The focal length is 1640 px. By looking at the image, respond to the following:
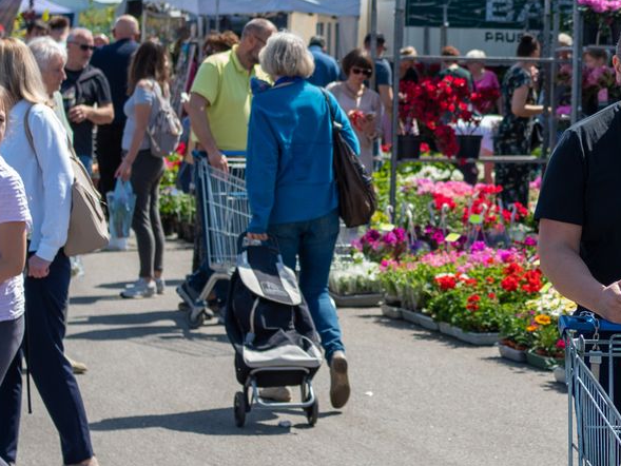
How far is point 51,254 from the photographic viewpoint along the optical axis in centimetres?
692

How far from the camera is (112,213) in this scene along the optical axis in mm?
15173

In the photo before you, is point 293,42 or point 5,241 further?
point 293,42

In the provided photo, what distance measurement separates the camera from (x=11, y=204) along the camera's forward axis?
617 centimetres

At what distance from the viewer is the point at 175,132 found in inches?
513

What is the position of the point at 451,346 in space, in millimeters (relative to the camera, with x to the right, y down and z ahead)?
(987, 791, 11488)

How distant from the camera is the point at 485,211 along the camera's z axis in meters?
14.4

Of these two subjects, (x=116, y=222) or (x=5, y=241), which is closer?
(x=5, y=241)

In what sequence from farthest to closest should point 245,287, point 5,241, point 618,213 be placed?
point 245,287 → point 5,241 → point 618,213

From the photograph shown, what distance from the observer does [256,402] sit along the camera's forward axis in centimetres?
930

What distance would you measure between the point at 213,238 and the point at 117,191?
3229 mm

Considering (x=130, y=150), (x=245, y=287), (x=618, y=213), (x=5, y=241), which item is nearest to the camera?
(x=618, y=213)

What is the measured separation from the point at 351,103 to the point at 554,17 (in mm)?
2479

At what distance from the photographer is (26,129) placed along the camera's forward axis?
23.5 ft

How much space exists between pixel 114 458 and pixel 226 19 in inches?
791

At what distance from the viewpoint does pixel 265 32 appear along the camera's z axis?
1174 cm

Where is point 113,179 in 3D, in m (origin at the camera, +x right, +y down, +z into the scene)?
(-1.68, -0.46, 14.28)

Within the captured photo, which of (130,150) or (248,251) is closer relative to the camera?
(248,251)

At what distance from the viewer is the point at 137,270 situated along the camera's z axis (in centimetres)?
1476

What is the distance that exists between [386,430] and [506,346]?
2.37m

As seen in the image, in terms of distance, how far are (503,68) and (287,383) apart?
14704mm

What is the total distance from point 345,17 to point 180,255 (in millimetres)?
7014

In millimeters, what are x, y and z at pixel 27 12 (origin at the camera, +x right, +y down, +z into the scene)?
(-4957, -3900, 29257)
